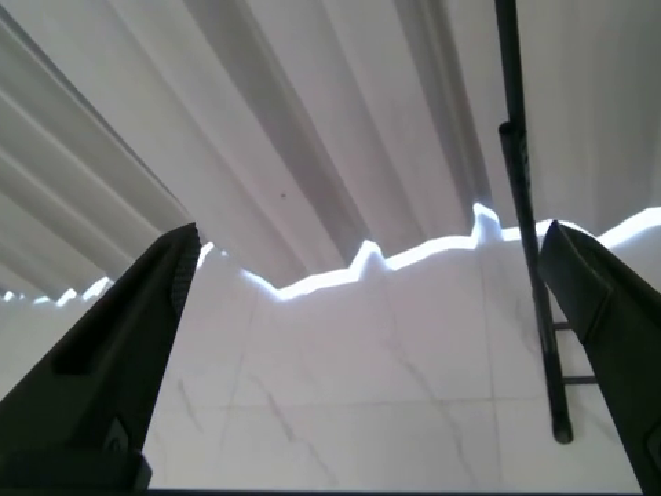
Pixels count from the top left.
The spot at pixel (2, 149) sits 51in from the camera.
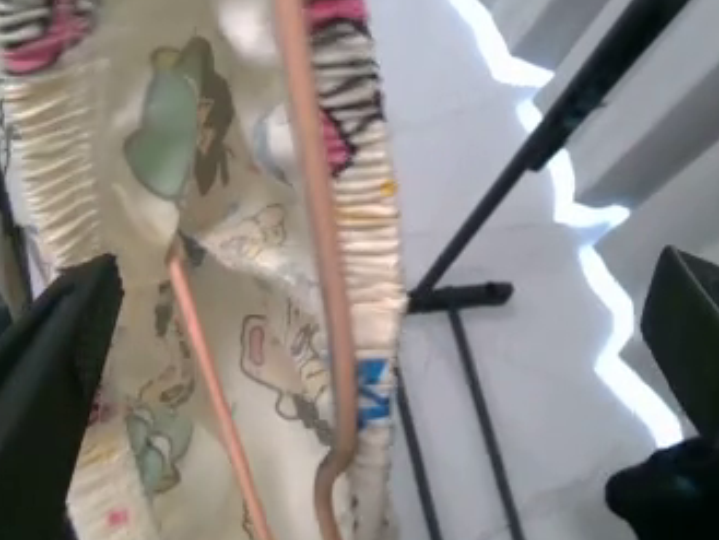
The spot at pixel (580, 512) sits 48in from the camera.
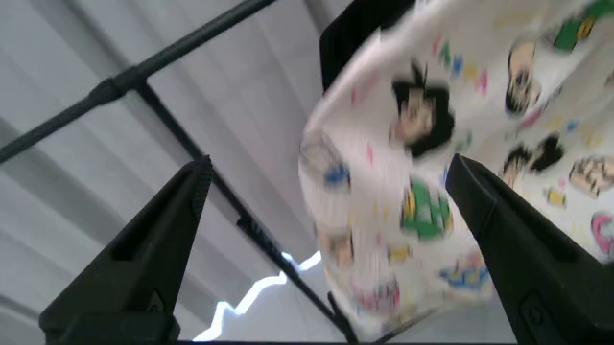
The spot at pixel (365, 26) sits 26in from the camera.
